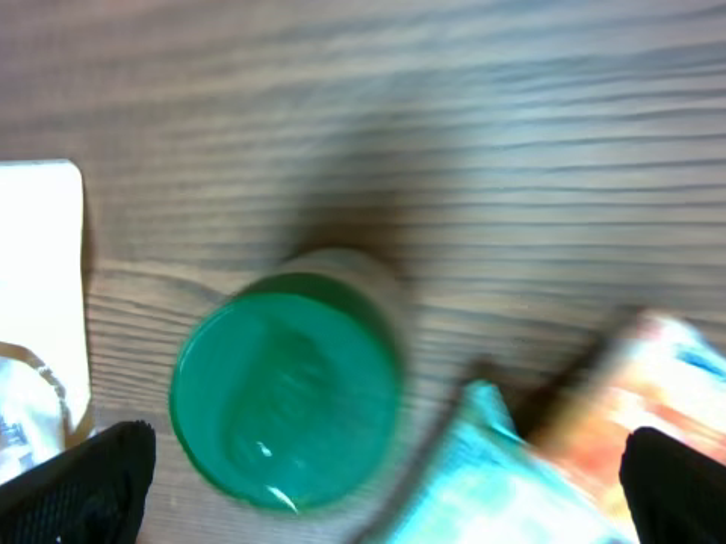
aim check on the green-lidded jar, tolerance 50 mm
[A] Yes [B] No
A
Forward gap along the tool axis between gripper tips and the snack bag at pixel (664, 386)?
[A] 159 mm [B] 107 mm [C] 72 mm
C
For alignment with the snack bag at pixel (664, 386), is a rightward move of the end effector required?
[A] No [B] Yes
B
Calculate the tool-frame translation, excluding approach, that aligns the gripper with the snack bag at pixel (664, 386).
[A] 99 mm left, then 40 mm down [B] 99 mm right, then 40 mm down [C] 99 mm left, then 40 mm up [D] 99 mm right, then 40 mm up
B
